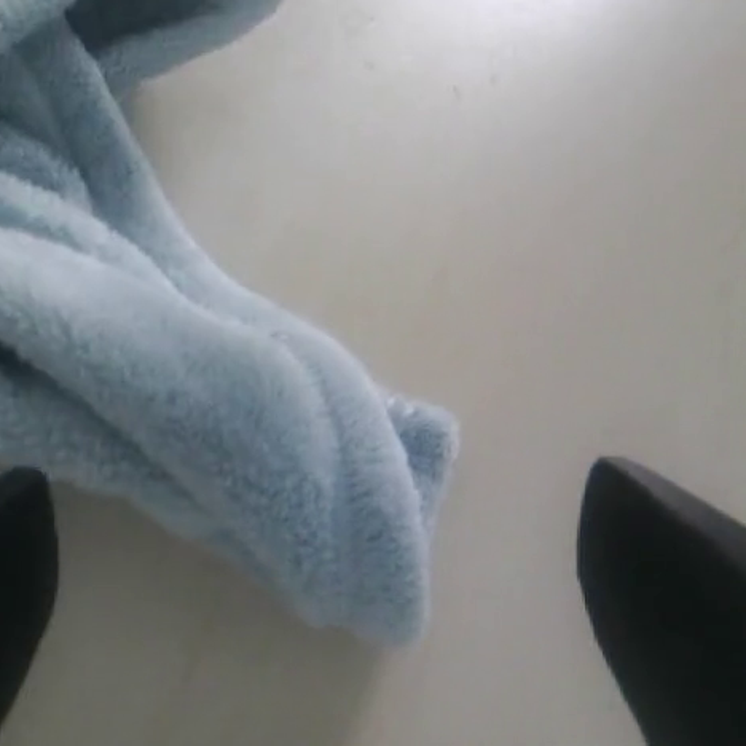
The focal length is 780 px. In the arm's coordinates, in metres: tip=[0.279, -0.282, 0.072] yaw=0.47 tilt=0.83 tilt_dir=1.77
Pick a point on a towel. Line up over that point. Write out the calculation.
Towel: at (19, 303)
Where the gripper would land: (232, 613)
Offset right in the image ≈ -0.054 m
Offset up in the image ≈ 0.049 m
Image right, in the arm's axes = (cos(yaw), sin(yaw)) = (cos(0.47), sin(0.47)) = (0.892, 0.453)
Image up, in the arm's axes = (-sin(yaw), cos(yaw)) = (-0.453, 0.892)
Move = offset right × image right + offset up × image up = -0.054 × (0.892, 0.453) + 0.049 × (-0.453, 0.892) = (-0.070, 0.019) m
New position = tip + move = (0.279, -0.282) + (-0.070, 0.019) = (0.209, -0.263) m
Distance to move = √((-0.070)² + 0.019²) = 0.073 m
Already lined up (within 0.02 m)? 0.073 ≥ 0.02, so no
